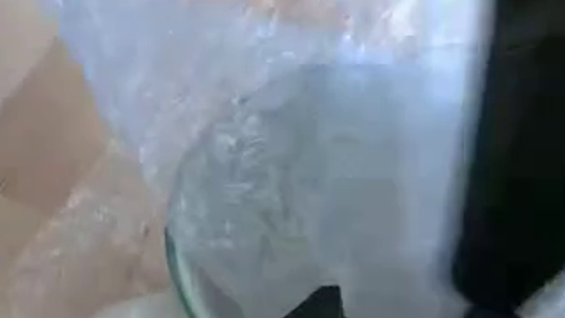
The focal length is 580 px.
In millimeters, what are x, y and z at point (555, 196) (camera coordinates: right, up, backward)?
(43, -6, -86)

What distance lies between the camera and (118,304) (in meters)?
0.212

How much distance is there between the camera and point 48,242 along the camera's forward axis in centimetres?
22.6

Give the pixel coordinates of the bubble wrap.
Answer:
(450, 222)

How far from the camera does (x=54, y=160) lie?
9.69 inches

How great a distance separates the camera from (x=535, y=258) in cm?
9.1

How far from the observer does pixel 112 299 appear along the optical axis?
214 mm

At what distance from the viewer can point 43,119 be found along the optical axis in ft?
0.844

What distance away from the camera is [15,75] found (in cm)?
27.0

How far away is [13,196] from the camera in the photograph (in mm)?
236
